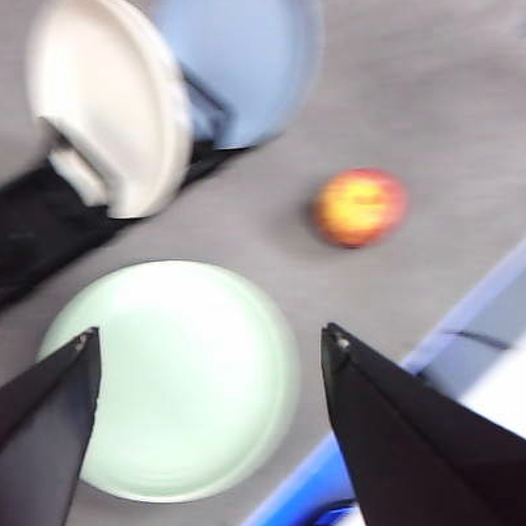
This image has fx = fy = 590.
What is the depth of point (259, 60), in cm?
59.0
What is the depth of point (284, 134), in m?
0.666
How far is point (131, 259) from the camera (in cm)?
56.9
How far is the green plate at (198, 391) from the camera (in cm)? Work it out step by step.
Physical size ≈ 19.9 cm
Edges: (138, 266), (216, 492)
Size in the image = √((216 − 138)² + (492 − 266)²) = 239 px
Distance = focal length × physical size / size in the image = 590 × 19.9 / 239 = 49.1 cm
